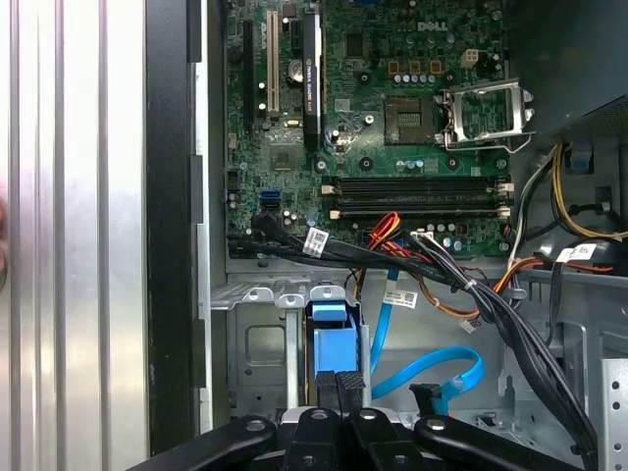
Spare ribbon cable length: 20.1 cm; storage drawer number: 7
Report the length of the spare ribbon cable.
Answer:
20.1 cm
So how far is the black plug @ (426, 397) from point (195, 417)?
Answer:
10.3 centimeters or so.
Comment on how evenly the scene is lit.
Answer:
The lighting is uneven, with the metal panel on the left very bright and the upper right corner of the case in shadow.
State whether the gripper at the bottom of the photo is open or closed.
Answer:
The gripper looks closed, with its black fingertips together next to the blue part.
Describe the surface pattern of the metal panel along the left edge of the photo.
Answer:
The silvery panel has straight ridges or grooves running up and down it.
